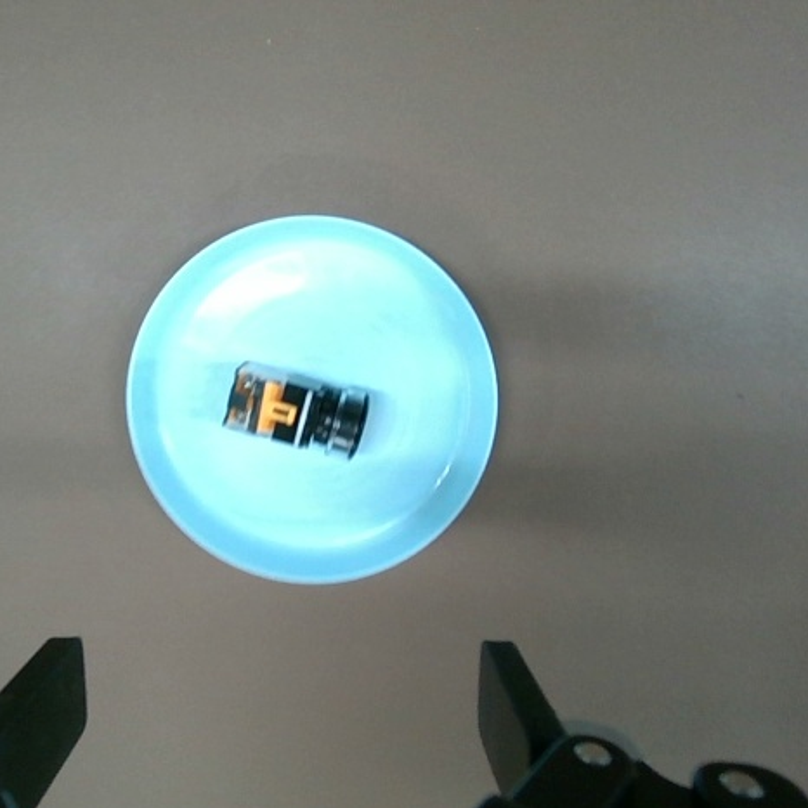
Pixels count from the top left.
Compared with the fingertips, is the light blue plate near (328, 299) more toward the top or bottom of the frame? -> top
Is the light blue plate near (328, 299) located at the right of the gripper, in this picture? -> yes
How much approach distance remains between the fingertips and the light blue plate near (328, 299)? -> around 18.1 centimeters
